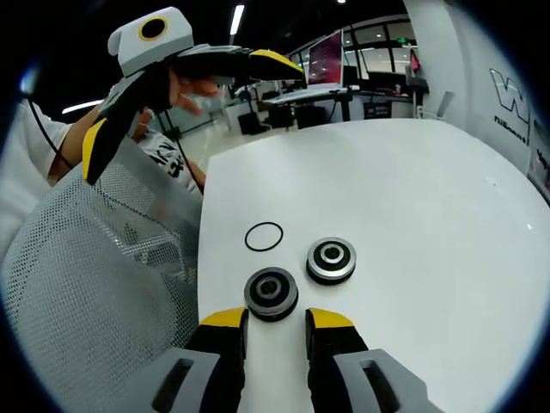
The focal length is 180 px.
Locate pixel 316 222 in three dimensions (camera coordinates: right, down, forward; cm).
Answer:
(4.4, 0.4, 20.3)

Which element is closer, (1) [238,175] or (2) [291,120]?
(1) [238,175]

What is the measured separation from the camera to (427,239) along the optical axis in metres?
0.148

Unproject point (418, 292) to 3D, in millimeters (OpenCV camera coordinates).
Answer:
(122, 64, 114)

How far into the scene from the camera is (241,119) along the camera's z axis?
2.875 m

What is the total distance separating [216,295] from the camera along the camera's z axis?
0.512 ft

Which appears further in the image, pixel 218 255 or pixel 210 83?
pixel 218 255

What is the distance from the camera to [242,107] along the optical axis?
2785mm

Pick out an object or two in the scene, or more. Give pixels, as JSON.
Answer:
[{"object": "ring", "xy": [264, 236]}]

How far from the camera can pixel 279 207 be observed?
235 mm

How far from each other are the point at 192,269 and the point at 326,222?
177 mm

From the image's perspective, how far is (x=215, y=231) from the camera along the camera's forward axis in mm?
226

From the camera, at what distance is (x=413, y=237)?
0.157 m

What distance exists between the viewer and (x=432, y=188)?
20.3 cm

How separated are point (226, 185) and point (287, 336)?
0.265m

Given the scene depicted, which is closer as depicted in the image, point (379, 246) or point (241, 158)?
point (379, 246)

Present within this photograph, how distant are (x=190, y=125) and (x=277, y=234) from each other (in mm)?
4950

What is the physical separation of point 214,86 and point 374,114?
6.456ft
